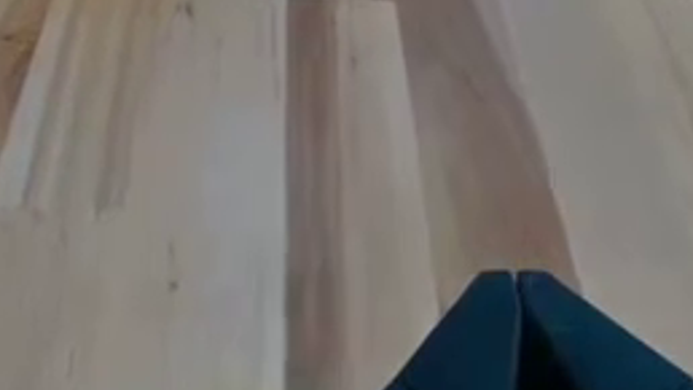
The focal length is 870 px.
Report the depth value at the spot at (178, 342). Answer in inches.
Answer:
approximately 9.4 inches
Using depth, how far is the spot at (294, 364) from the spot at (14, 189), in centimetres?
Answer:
approximately 10.5 centimetres
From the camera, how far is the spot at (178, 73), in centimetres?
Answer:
approximately 31.3 centimetres
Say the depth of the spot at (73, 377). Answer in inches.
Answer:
approximately 9.1 inches
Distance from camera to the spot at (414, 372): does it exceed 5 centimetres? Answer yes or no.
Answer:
yes
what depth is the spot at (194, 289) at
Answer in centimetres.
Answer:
approximately 25.2 centimetres
